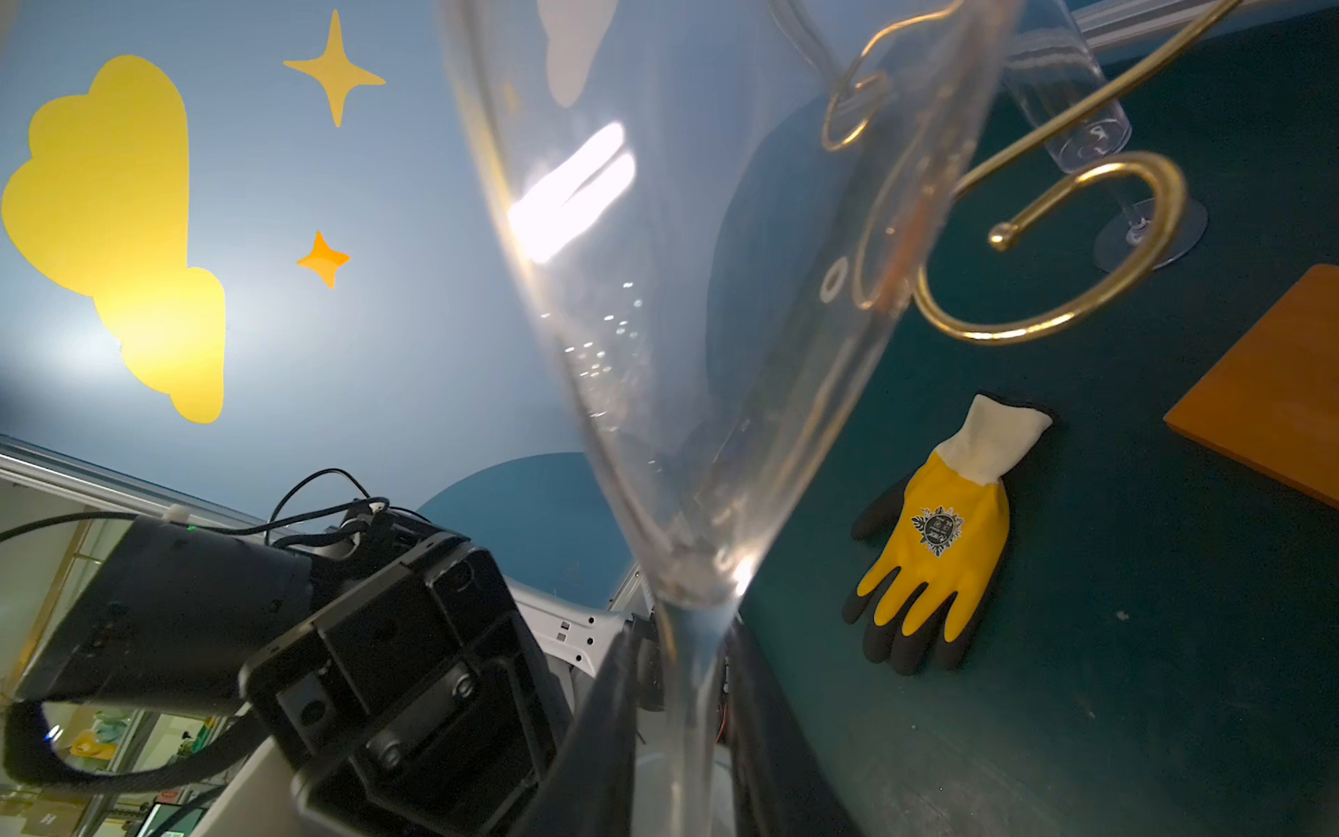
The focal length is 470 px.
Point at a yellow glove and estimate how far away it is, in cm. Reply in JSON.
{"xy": [936, 565], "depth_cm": 39.8}
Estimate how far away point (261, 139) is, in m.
0.554
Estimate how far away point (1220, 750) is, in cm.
25.8
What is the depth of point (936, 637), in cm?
39.4
